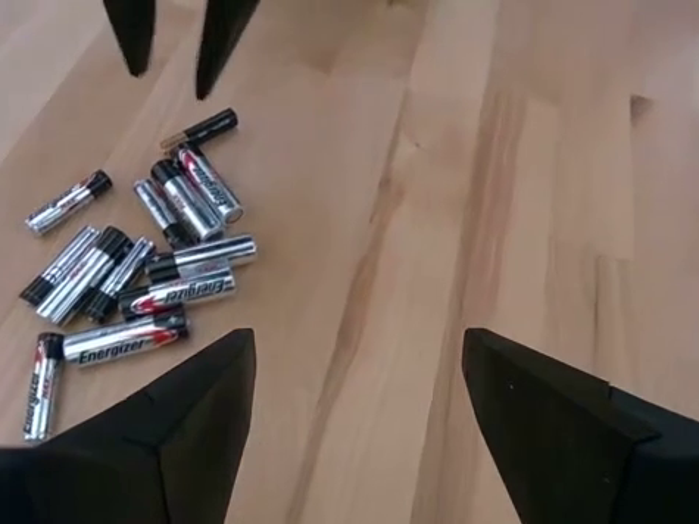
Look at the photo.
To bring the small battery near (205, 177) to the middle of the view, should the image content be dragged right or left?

Right.

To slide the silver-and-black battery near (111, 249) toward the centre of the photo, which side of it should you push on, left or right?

Left.

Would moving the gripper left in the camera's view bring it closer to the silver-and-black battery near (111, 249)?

Yes.

